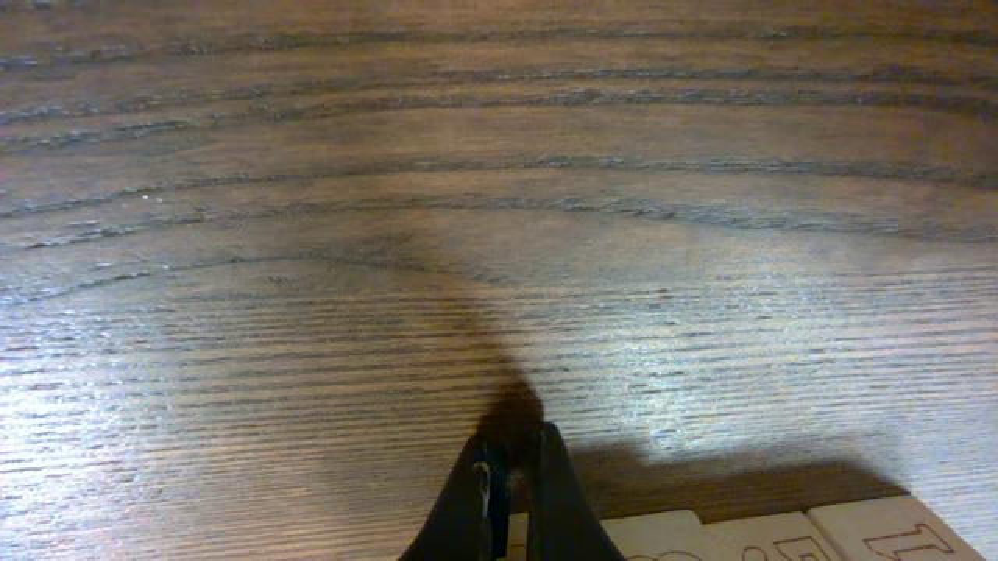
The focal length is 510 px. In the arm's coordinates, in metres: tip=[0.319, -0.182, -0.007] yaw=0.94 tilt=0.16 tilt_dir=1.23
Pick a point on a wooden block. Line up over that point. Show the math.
Wooden block: pixel (782, 536)
Going straight down, the gripper lands at: (493, 447)
Offset right in the image ≈ 0.066 m
Offset up in the image ≈ -0.030 m
Image right, in the arm's axes = (cos(yaw), sin(yaw)) = (cos(0.94), sin(0.94)) = (0.590, 0.808)
Image up, in the arm's axes = (-sin(yaw), cos(yaw)) = (-0.808, 0.590)
Move = offset right × image right + offset up × image up = 0.066 × (0.590, 0.808) + (-0.030) × (-0.808, 0.590) = (0.063, 0.036) m
Target = tip + move = (0.319, -0.182) + (0.063, 0.036) = (0.382, -0.146) m
Length of the move = √(0.063² + 0.036²) = 0.073 m
Lined up already (within 0.02 m)? 0.073 ≥ 0.02, so no
